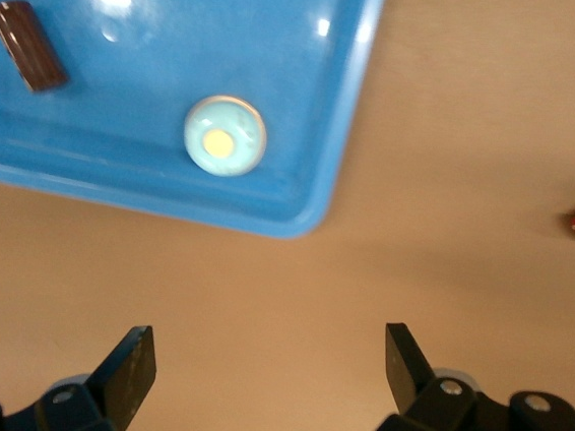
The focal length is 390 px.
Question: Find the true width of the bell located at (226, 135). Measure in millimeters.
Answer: Somewhere near 61 millimeters.

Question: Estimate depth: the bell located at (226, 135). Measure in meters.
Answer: It's about 0.289 meters away.

